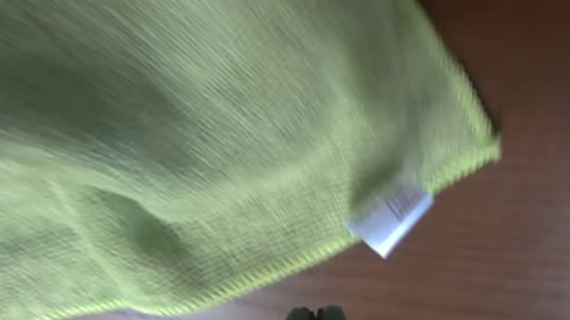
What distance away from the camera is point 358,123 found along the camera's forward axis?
146 mm

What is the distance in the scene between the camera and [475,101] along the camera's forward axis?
0.472 ft

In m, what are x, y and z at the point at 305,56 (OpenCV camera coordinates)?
(0.006, -0.030, 0.136)

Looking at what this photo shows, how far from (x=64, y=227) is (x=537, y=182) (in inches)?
6.34

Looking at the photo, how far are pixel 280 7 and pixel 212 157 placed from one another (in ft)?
0.158

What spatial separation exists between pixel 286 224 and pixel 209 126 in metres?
0.044

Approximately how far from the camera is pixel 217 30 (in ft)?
0.439

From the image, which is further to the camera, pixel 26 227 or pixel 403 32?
pixel 26 227

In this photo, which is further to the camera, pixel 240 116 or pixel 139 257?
pixel 139 257

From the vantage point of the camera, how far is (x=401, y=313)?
0.585 feet

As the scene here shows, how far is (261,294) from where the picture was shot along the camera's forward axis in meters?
0.174

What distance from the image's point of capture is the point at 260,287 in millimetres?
172

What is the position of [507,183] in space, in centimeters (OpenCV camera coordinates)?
(7.6, 0.8, 15.6)

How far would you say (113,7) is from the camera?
13.2 cm

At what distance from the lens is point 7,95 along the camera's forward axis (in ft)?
0.437

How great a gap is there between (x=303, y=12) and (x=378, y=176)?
0.189ft

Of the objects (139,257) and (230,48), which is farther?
(139,257)

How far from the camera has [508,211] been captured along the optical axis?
16.0cm

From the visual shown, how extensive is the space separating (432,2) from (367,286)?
0.333ft

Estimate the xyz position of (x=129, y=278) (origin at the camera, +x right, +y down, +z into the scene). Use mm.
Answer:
(-55, 42, 168)

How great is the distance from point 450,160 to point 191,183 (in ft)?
0.276
